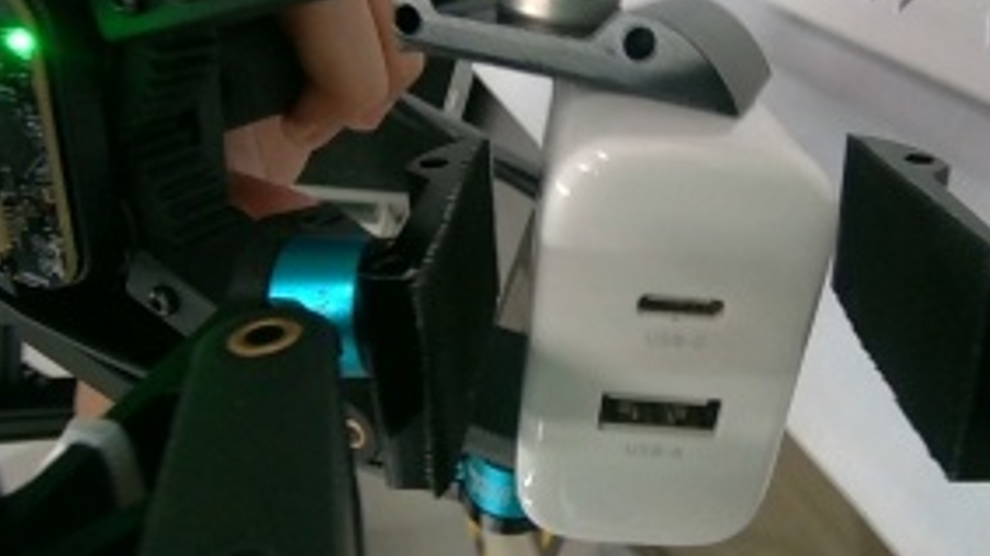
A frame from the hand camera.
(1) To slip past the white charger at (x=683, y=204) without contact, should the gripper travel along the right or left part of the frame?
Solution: Left
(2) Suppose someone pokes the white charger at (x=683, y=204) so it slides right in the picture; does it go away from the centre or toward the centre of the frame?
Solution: Away from the centre
